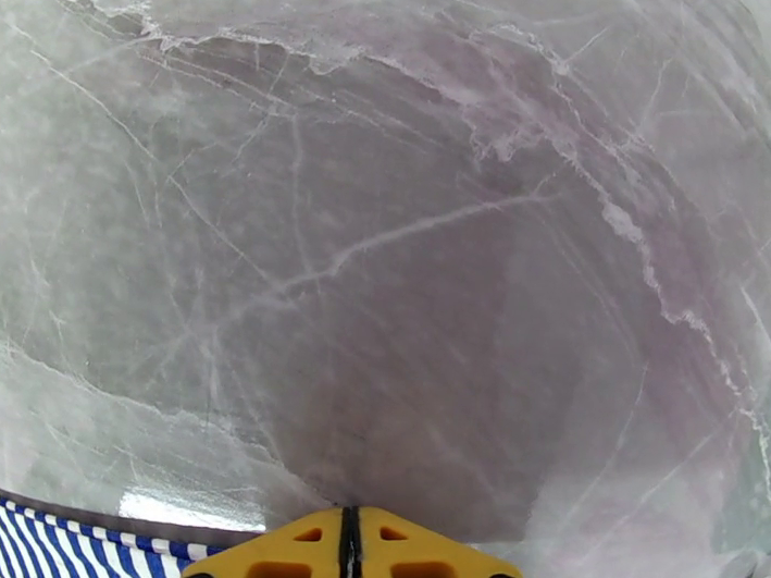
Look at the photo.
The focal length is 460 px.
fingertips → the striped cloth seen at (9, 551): 13 centimetres
